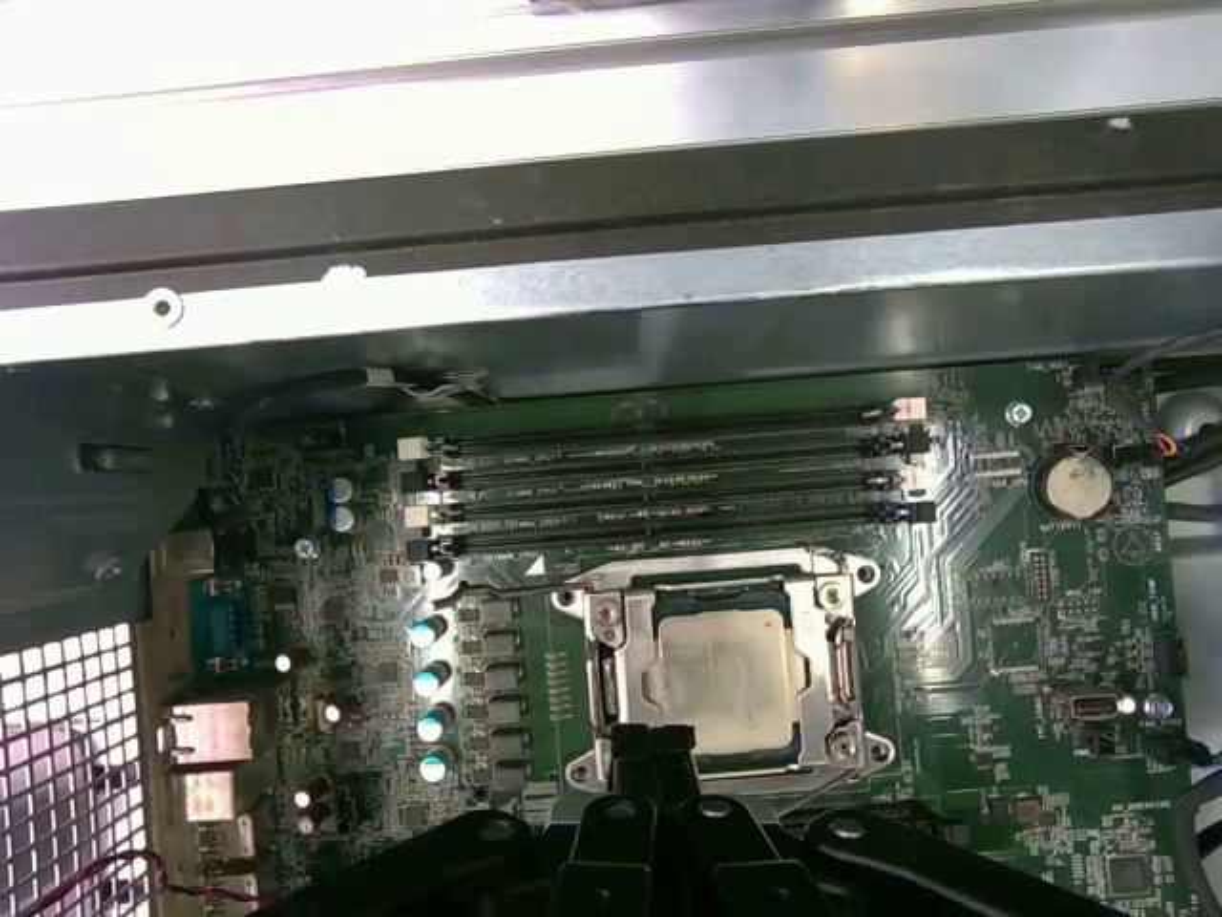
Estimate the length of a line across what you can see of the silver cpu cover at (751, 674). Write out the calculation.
Actual span ≈ 8.2 cm
Endpoints: (590, 687), (858, 666)
Apparent span = √((858 − 590)² + (687 − 666)²) = 269 px
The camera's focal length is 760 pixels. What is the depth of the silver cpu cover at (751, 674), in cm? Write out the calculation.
Distance = focal length × actual span / apparent span = 760 × 8.2 / 269 = 23.2 cm
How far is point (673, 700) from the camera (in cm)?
23.0
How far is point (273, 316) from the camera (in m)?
0.09
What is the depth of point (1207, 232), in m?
0.09
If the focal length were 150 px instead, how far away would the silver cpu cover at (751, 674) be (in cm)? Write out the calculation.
Distance = focal length × actual span / apparent span = 150 × 8.2 / 269 = 4.6 cm
